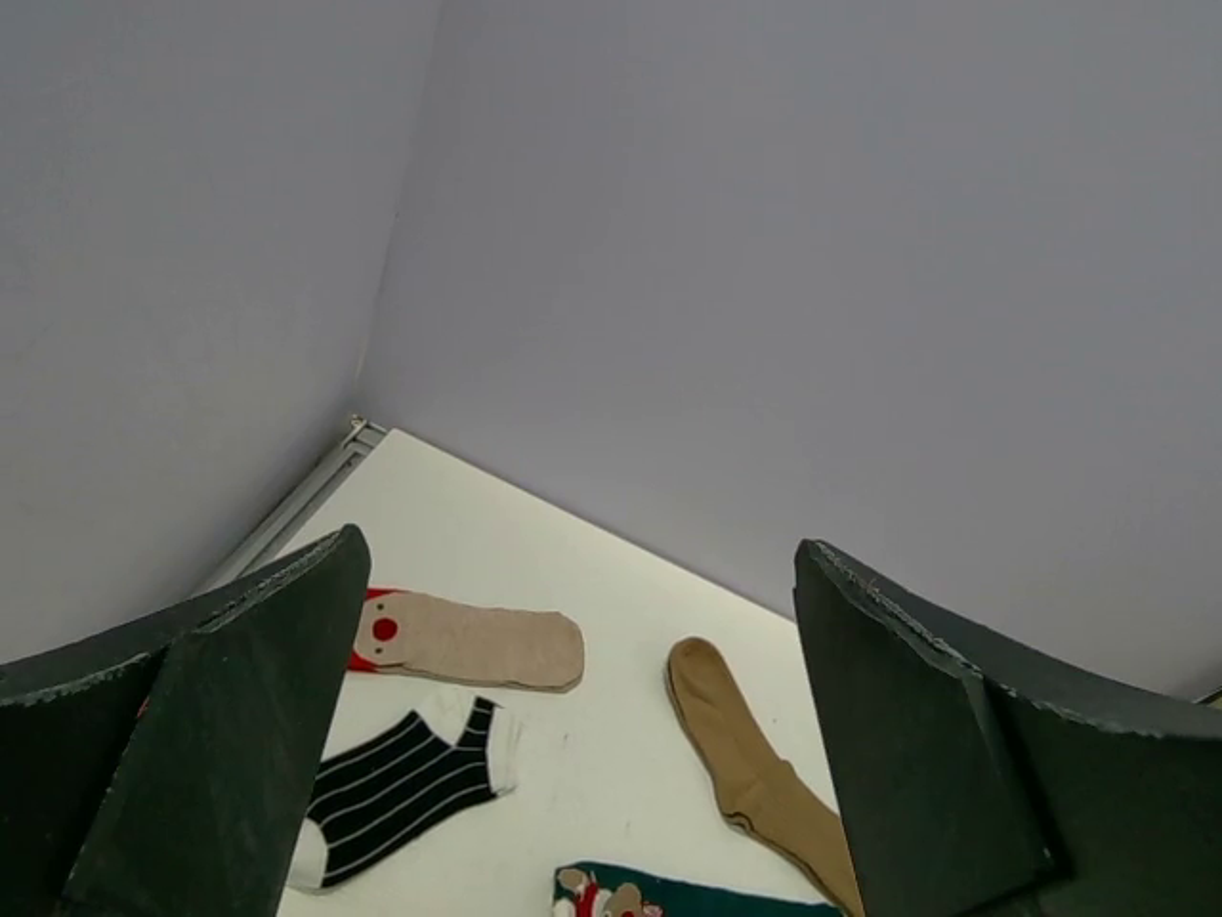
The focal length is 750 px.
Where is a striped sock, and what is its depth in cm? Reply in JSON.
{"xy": [443, 763], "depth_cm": 57.1}
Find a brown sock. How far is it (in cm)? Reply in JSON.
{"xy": [760, 793], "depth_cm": 65.7}
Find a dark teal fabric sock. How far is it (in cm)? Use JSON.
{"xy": [592, 889], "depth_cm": 53.9}
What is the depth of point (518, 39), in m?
0.592
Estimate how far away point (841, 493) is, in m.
0.750
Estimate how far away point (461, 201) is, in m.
0.682
